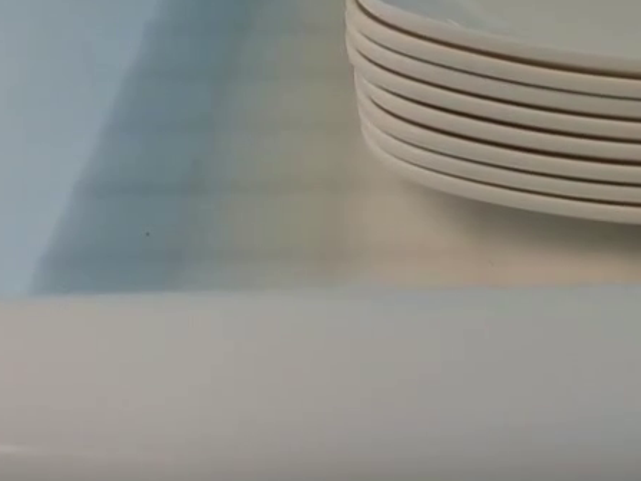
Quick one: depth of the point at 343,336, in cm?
14.9 centimetres
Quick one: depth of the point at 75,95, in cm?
45.9 centimetres
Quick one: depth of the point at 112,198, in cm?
43.9 centimetres
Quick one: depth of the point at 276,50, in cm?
52.3 centimetres
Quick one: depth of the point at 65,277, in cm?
40.7 centimetres
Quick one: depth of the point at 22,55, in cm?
41.6 centimetres
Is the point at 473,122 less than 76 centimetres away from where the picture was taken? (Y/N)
Y
